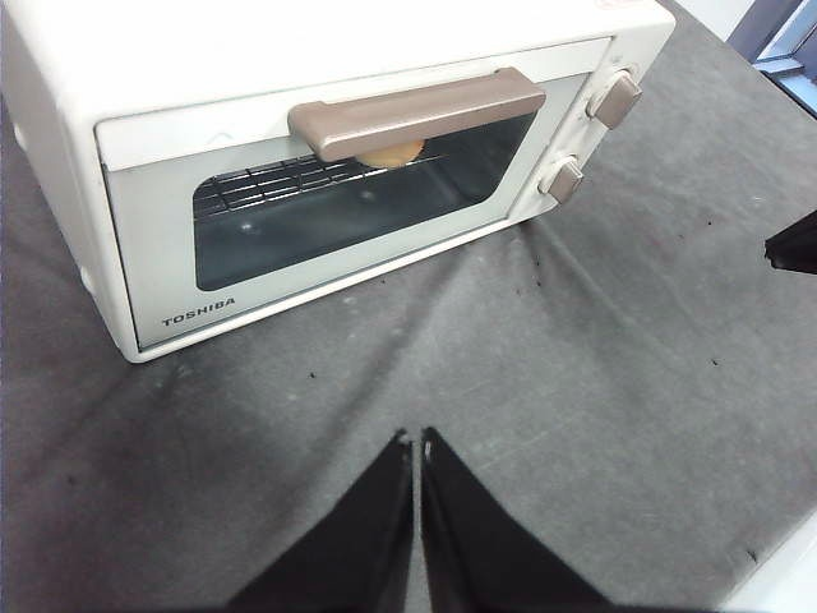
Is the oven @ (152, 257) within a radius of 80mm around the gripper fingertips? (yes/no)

No

